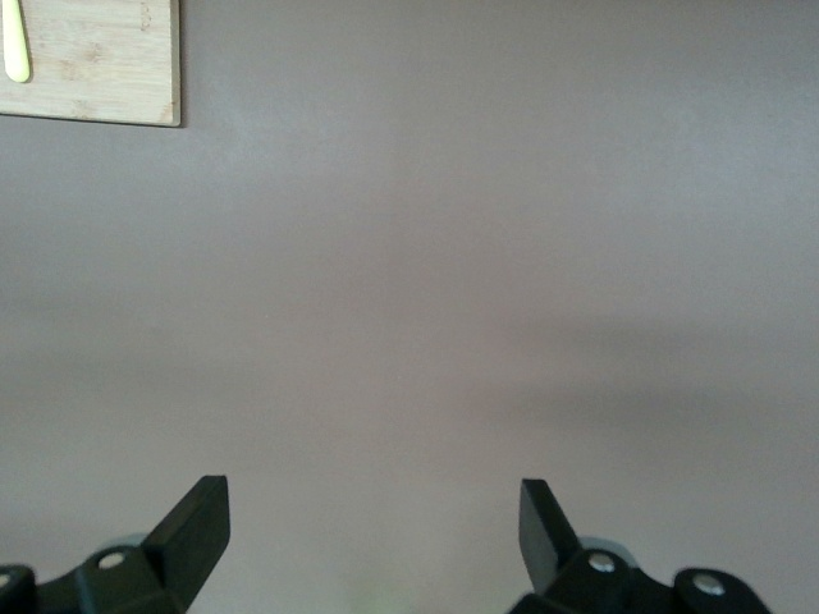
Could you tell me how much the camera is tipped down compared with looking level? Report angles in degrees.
78°.
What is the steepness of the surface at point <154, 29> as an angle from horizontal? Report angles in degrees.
2°.
